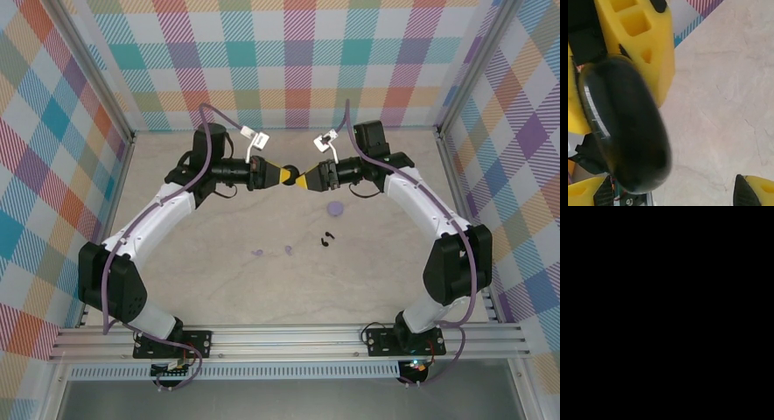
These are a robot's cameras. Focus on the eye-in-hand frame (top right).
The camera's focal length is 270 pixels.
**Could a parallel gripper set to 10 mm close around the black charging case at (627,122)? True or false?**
False.

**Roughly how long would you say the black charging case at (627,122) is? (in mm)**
44 mm.

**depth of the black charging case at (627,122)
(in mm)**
77 mm.

